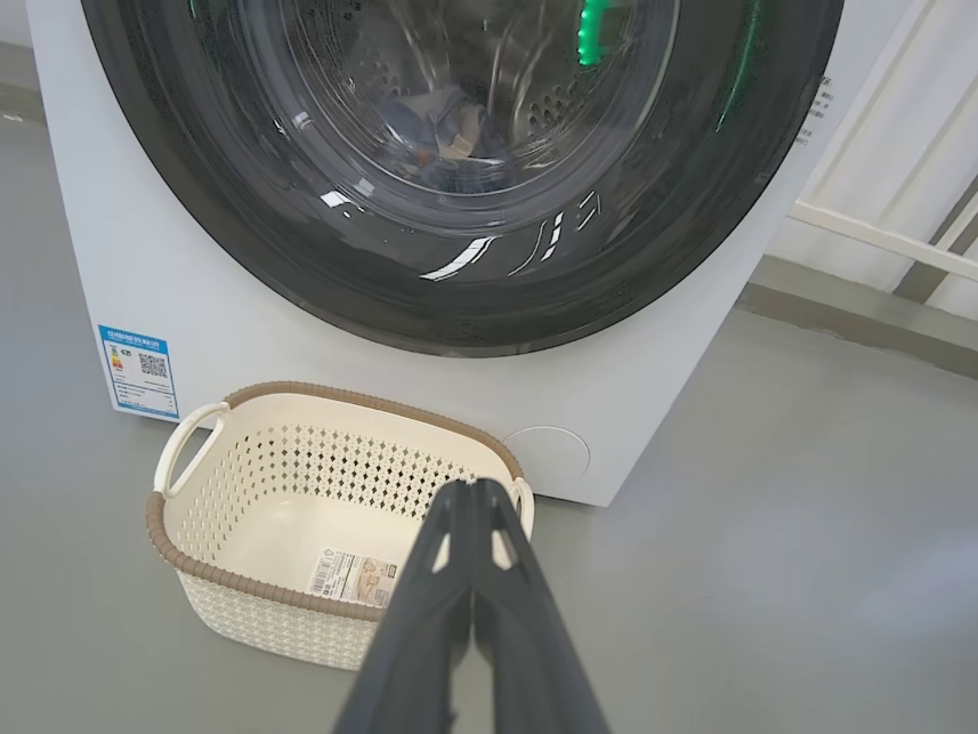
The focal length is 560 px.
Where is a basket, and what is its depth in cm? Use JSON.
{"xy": [288, 511], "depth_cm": 56.0}
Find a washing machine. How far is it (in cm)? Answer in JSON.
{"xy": [429, 203], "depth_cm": 43.9}
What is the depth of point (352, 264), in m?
0.425
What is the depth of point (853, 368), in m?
1.179
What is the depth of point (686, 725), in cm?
48.7
